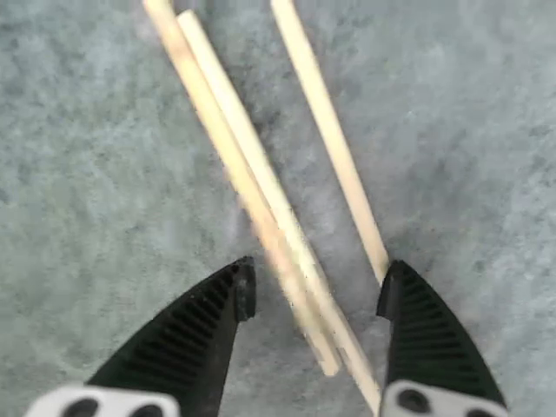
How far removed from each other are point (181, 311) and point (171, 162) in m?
0.05

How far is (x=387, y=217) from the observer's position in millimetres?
143

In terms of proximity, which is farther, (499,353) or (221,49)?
(499,353)

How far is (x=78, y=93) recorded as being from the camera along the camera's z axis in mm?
115

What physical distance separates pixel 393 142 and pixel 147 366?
0.321 feet

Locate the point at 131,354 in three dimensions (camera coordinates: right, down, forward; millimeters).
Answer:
(-31, 33, 87)

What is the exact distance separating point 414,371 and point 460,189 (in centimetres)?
7.8

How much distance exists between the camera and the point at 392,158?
133 mm

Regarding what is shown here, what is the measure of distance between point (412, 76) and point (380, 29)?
0.058 feet

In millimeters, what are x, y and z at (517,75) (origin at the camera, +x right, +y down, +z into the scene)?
(76, -41, 123)

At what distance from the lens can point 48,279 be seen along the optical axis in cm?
14.4

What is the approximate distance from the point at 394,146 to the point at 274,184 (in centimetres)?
4.2

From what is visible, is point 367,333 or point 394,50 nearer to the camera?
point 394,50

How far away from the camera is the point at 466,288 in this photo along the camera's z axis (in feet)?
0.53

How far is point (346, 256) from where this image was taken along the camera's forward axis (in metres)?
0.15

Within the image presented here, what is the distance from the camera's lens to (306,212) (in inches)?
5.54

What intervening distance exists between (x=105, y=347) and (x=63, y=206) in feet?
0.21

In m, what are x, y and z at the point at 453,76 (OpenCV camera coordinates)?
(0.055, -0.040, 0.122)

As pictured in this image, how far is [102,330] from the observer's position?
0.16 m

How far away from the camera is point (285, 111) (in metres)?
0.12
